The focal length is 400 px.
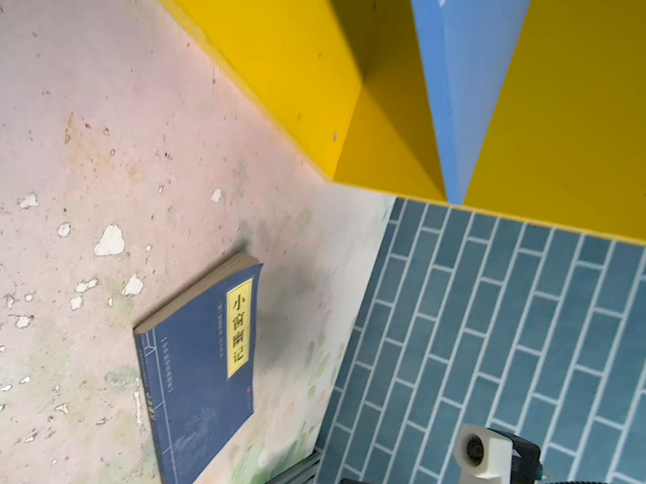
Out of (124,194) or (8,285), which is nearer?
(8,285)

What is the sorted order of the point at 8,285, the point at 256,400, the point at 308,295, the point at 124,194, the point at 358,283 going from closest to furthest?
the point at 8,285
the point at 124,194
the point at 256,400
the point at 308,295
the point at 358,283

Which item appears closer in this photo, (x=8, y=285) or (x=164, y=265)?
(x=8, y=285)

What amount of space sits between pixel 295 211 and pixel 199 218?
0.523 feet

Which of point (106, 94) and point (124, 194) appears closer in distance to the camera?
point (106, 94)

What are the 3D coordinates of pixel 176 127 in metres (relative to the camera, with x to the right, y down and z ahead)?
(-0.093, -0.067, 0.247)

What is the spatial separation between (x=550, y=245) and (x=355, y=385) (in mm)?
409

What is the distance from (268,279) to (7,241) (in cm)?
27.0

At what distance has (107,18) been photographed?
0.620 feet

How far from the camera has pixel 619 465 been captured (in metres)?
0.693

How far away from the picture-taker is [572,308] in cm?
75.8

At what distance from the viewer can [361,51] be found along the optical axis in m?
0.463

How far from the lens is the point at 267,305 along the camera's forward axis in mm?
427

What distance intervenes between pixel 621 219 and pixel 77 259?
41.6 cm

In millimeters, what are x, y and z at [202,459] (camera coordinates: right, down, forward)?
(-114, 194, 355)

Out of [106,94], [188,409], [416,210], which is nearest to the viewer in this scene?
[106,94]

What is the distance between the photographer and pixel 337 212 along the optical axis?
55.6 cm

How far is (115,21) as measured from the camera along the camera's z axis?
0.194 meters

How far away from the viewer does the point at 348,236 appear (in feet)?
2.044

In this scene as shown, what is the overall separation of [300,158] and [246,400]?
0.238 metres

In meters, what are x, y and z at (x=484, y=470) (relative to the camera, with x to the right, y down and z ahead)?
(0.105, 0.145, 0.291)

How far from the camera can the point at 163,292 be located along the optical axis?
26.6 cm

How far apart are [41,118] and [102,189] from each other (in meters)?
0.047
